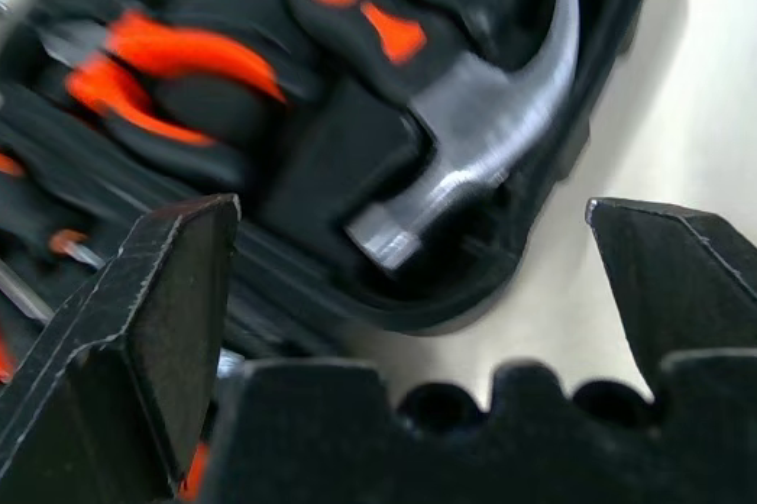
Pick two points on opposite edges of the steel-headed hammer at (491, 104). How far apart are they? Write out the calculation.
Actual span ~ 8.5 cm
Endpoints: (354, 240), (578, 20)
Span in pixels = sqrt((578 - 354)**2 + (240 - 20)**2) = 314 px
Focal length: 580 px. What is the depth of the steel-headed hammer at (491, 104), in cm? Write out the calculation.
Depth = focal length * actual span / span in pixels = 580 * 8.5 / 314 = 15.7 cm
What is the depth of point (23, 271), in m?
0.188
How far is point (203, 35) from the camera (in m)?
0.193
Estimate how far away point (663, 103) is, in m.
0.153
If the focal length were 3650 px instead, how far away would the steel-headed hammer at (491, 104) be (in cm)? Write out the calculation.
Depth = focal length * actual span / span in pixels = 3650 * 8.5 / 314 = 98.8 cm
